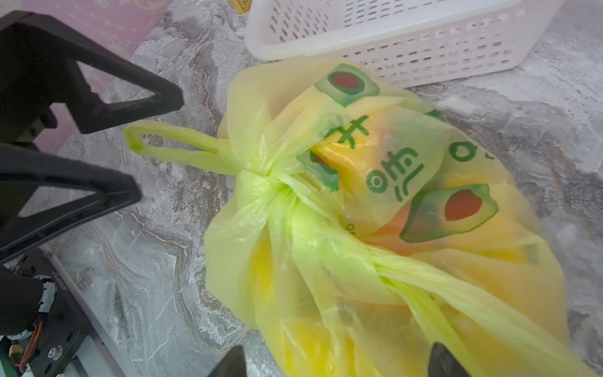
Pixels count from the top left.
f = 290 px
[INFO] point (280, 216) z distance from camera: 0.15 m
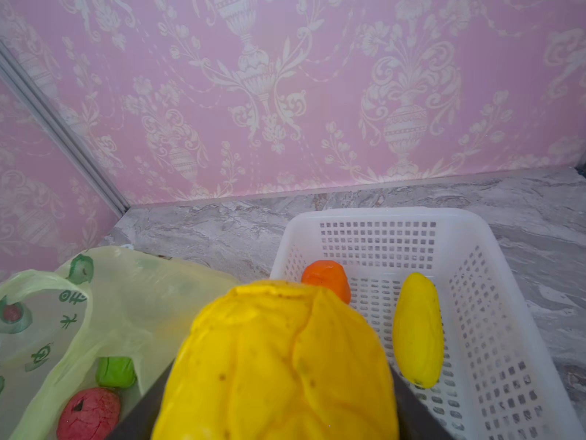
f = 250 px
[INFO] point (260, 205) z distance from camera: 0.63 m
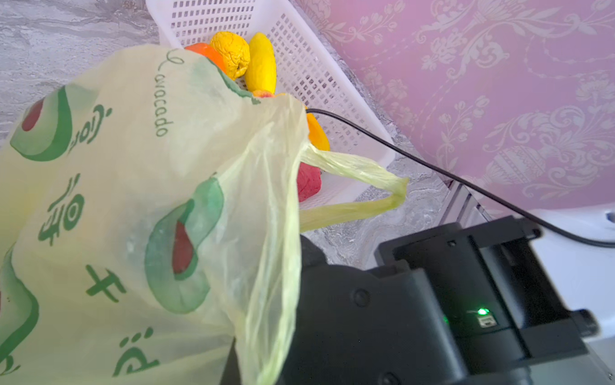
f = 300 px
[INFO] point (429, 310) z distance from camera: 0.13 m
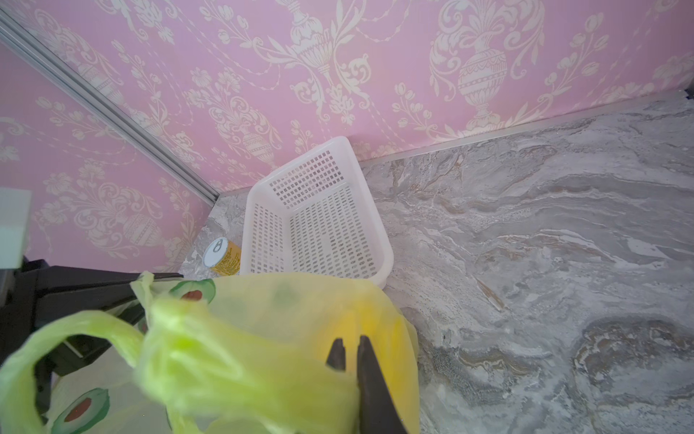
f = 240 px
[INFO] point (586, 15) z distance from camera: 0.36 m
